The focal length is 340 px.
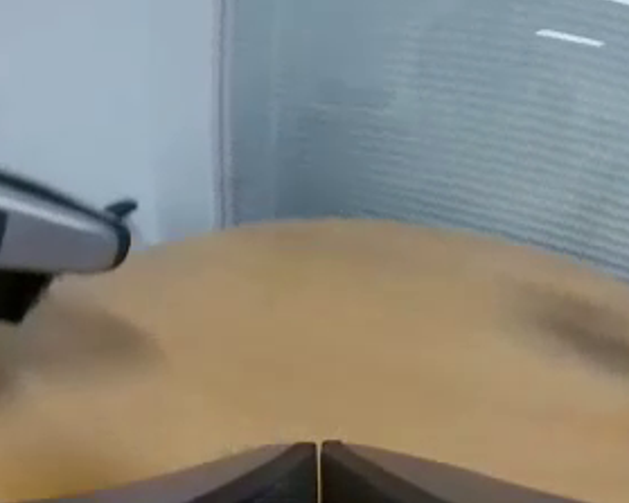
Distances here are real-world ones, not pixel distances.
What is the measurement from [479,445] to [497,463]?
0.018 metres

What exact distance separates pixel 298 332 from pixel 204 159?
30.20 inches

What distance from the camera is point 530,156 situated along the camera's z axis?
572mm

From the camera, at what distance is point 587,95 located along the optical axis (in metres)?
0.484

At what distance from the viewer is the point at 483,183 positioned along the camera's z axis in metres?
0.633

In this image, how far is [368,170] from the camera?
746mm

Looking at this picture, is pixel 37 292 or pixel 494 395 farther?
pixel 494 395

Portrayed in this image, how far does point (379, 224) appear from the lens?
2.171 ft

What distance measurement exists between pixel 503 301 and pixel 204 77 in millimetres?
880

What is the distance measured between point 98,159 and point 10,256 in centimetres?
77.2

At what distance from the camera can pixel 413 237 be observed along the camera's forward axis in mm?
601

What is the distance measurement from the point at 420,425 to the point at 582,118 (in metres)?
0.612

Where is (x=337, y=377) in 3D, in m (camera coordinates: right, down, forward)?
(0.019, 0.104, 0.268)

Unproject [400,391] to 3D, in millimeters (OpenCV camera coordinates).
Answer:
(69, 112, 256)

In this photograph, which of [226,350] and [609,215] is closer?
[226,350]

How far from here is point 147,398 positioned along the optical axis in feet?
0.763

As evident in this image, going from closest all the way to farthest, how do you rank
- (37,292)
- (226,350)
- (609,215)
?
(37,292) → (226,350) → (609,215)

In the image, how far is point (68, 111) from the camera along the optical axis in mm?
679

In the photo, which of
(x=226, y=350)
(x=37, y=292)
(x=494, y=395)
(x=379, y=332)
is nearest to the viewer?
(x=37, y=292)

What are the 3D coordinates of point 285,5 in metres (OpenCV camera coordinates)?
(-0.068, -0.568, 0.702)

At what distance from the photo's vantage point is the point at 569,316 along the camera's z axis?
36.7 cm

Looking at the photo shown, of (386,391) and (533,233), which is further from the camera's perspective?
(533,233)

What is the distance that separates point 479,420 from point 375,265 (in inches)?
11.02
